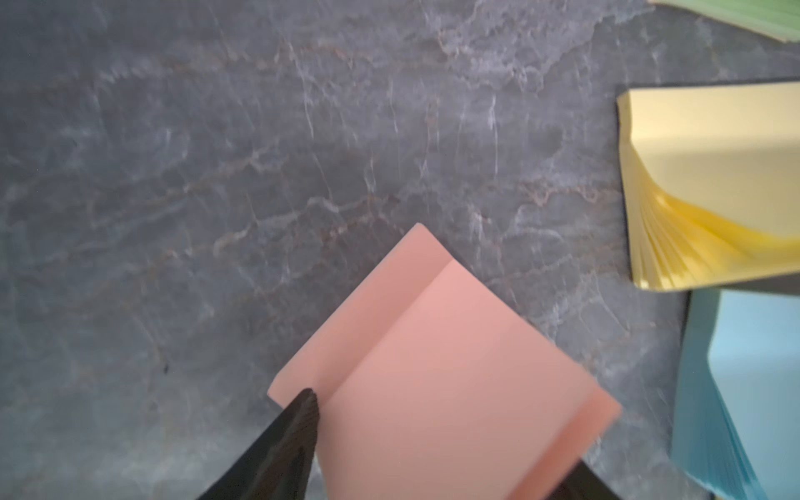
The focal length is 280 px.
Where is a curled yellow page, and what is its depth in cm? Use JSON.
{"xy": [709, 143], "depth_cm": 11.4}
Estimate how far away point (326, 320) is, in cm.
10.6
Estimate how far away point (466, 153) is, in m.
0.110
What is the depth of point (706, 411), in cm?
11.3
